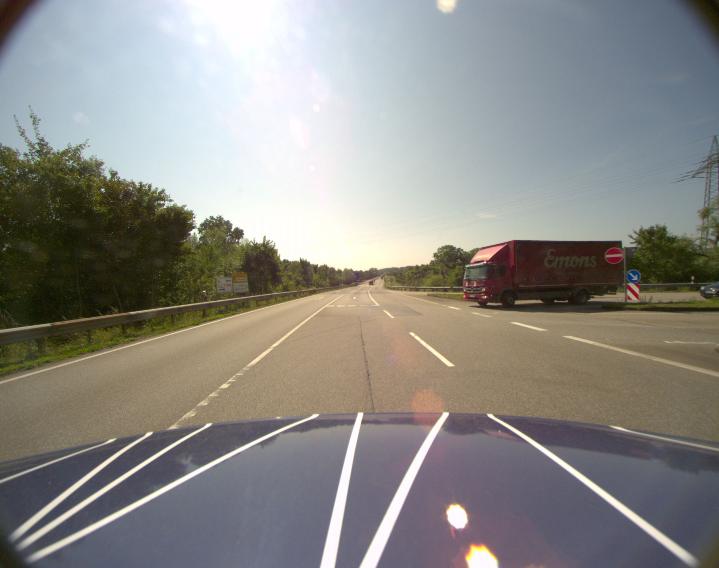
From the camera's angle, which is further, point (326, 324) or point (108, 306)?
point (108, 306)

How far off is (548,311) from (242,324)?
14.2 m

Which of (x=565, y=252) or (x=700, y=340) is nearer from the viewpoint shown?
(x=700, y=340)

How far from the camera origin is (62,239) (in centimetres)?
962

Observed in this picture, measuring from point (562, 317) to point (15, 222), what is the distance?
2166 centimetres

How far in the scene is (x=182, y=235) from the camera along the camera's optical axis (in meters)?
13.9

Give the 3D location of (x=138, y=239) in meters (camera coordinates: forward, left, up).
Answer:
(14.02, 12.34, 2.62)

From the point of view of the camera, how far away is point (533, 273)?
13.5m

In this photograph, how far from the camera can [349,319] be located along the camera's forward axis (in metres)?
11.3

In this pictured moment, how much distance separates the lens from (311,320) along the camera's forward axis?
11079 mm

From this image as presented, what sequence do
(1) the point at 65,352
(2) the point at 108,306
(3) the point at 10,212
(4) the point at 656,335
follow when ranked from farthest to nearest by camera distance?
(2) the point at 108,306 → (3) the point at 10,212 → (4) the point at 656,335 → (1) the point at 65,352

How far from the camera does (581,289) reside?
1430 cm

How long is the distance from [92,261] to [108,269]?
2992 mm

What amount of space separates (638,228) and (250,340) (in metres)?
46.2

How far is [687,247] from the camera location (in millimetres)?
31475

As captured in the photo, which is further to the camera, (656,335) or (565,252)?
(565,252)

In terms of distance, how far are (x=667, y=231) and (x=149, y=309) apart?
190ft

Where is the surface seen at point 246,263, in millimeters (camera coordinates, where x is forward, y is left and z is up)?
(26088, 11862, 2417)

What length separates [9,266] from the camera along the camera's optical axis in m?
9.55

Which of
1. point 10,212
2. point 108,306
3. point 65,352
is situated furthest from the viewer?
point 108,306

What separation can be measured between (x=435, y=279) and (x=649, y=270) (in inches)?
1160

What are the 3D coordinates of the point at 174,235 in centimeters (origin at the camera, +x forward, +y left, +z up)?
(1347, 993, 271)

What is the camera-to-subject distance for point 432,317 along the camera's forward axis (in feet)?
36.8
